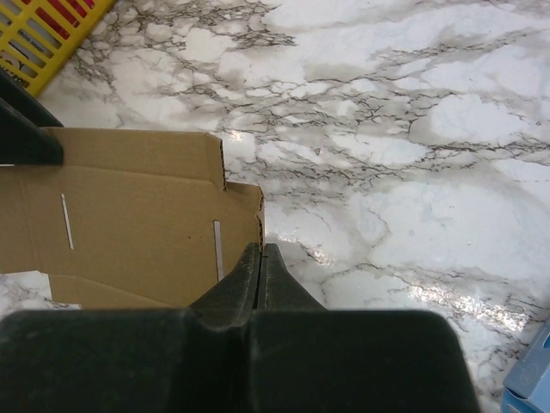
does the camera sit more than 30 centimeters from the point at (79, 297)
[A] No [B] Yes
A
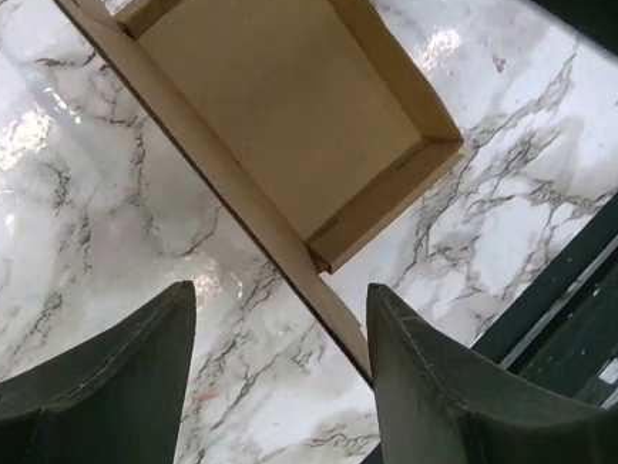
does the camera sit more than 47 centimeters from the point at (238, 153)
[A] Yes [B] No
B
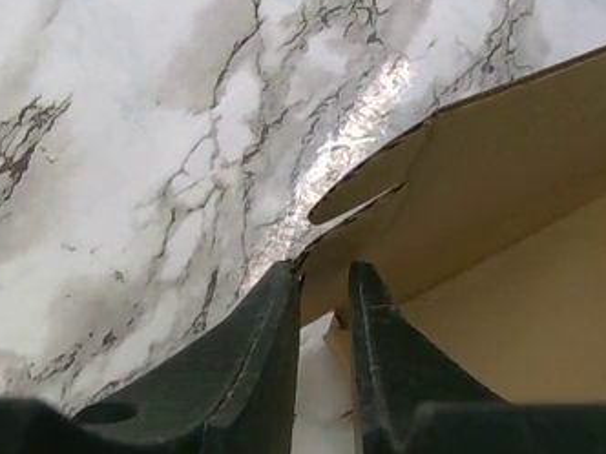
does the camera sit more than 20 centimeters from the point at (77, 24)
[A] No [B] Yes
B
